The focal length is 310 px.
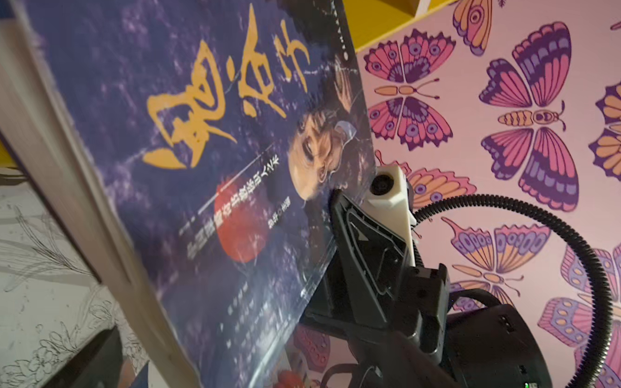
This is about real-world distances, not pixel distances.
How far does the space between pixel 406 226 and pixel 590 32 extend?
0.614 m

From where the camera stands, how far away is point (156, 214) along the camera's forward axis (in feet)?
0.269

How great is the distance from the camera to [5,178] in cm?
24.5

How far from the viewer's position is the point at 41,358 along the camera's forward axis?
24.0 centimetres

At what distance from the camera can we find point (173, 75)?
8.9 cm

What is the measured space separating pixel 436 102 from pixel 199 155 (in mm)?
674

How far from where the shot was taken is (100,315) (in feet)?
1.000

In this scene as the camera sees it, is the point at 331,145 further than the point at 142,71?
Yes

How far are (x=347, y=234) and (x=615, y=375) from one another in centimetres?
72.9

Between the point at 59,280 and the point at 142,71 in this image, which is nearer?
the point at 142,71

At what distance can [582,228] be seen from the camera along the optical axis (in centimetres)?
66.9

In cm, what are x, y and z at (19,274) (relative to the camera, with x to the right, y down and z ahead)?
(-25.7, 6.8, 23.8)

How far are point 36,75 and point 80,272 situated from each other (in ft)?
1.041

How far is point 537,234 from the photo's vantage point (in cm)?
67.8

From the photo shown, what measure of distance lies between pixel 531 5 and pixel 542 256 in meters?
0.435

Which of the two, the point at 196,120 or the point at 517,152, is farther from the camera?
the point at 517,152

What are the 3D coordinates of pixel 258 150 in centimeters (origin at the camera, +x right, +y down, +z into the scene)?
(-2.3, -1.8, 13.2)

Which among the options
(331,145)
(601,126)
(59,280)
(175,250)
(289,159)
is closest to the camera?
(175,250)

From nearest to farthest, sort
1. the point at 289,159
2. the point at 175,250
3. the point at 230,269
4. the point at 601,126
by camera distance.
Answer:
the point at 175,250, the point at 230,269, the point at 289,159, the point at 601,126

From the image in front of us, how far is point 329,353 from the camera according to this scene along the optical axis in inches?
29.85

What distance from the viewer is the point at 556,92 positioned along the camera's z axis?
0.657 metres

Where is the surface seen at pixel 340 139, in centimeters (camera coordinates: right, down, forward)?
(1.8, -3.5, 21.5)

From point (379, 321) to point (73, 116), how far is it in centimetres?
20.0
